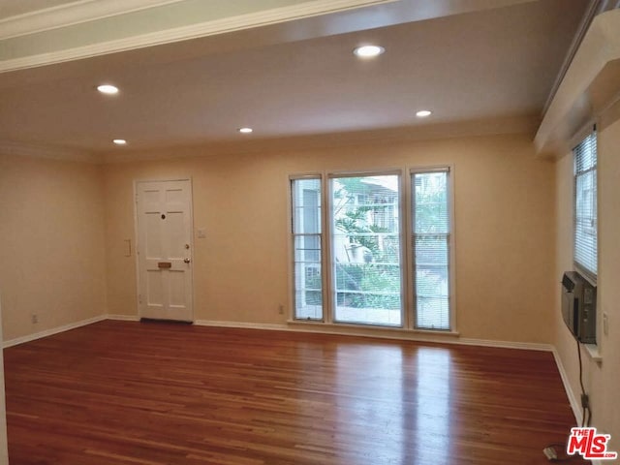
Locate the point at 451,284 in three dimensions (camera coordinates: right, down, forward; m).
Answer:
(1.63, 0.59, 4.80)

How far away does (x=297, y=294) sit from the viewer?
5.46 m

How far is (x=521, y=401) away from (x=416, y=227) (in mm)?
2192

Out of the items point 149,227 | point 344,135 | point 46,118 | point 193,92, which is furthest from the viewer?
point 149,227

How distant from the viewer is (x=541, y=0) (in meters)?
1.86

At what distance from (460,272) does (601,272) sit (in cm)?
249

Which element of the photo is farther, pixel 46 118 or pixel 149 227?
pixel 149 227

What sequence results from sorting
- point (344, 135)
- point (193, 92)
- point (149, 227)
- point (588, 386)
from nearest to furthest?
point (588, 386)
point (193, 92)
point (344, 135)
point (149, 227)

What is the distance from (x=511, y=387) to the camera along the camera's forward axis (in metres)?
3.55

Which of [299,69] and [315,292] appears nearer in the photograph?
[299,69]

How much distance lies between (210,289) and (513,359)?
151 inches

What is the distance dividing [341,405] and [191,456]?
3.90 feet

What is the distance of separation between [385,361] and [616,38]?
3.47 metres

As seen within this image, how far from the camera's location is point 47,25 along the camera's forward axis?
6.59ft

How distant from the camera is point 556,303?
423 cm

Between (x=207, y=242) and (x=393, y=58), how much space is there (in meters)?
3.99

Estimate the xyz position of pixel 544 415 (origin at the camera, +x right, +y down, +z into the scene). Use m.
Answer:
(1.70, 1.32, 3.04)

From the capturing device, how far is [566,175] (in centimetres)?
365

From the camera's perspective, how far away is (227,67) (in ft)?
8.76

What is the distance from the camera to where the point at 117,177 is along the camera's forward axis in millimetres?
6281

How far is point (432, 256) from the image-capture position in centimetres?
488

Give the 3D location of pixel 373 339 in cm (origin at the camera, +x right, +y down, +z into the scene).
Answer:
(76, 128, 503)

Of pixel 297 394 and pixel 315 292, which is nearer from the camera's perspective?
pixel 297 394
